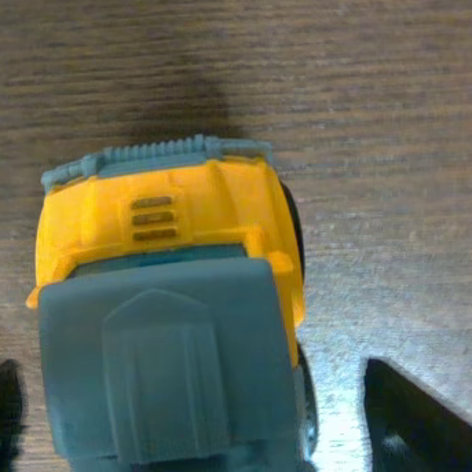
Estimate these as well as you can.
<question>To point the jaws dead-on at the yellow toy truck at (x=167, y=295), how much should they move horizontally and vertically in the gripper's own frame? Reply in plain English.</question>
<answer>The planar move that aligns the end effector with the yellow toy truck at (x=167, y=295) is 2 mm left and 32 mm up.</answer>
<question>Give me the depth of the yellow toy truck at (x=167, y=295). Reply in plain English.</question>
<answer>The camera is separated from the yellow toy truck at (x=167, y=295) by 69 mm.</answer>
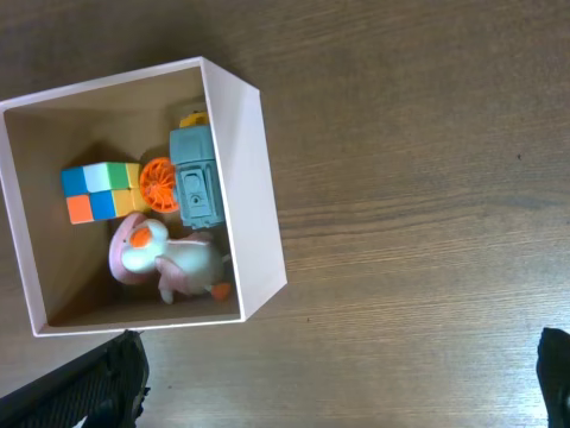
<question>Give me the depth of the coloured cube at (x=80, y=208). Reply in plain English.</question>
<answer>The camera is separated from the coloured cube at (x=80, y=208) by 347 mm.</answer>
